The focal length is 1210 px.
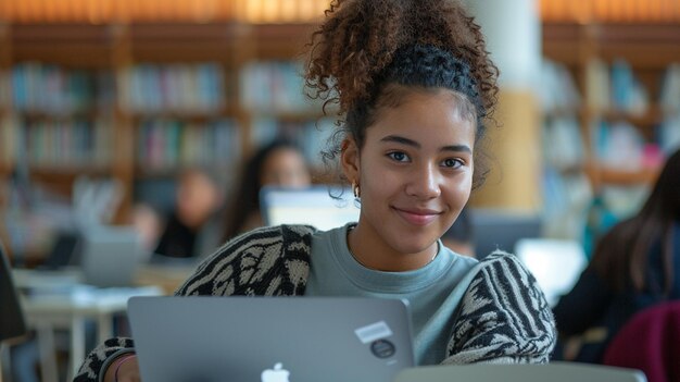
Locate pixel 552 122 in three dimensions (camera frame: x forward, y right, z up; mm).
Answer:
(7188, 1257, 405)

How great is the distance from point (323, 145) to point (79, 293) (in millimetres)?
2872

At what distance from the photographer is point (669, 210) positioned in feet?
11.7

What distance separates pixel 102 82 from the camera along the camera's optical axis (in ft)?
24.0

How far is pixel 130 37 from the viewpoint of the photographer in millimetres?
7168

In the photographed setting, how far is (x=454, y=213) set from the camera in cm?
161

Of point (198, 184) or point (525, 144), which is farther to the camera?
point (198, 184)

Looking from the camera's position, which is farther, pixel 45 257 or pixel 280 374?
pixel 45 257

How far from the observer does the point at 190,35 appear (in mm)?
7160

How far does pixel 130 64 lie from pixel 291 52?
976 mm

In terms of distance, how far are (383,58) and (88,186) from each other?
5.83 meters

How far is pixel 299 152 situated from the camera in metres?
4.64

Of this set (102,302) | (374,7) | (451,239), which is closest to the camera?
(374,7)

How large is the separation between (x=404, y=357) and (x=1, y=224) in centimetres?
601

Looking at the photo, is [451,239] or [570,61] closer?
[451,239]

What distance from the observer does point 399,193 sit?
1.58m

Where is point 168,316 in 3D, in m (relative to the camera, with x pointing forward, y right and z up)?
(1.38, -0.19, -0.14)

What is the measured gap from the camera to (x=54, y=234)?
247 inches

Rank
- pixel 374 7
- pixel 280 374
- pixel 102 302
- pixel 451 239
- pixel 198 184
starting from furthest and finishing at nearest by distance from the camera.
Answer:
pixel 198 184
pixel 102 302
pixel 451 239
pixel 374 7
pixel 280 374

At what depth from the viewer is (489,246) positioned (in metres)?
3.75

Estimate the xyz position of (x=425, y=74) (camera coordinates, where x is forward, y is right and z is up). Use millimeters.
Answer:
(1621, 114, 155)

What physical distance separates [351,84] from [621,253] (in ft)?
7.00

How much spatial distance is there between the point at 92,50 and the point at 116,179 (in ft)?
2.55
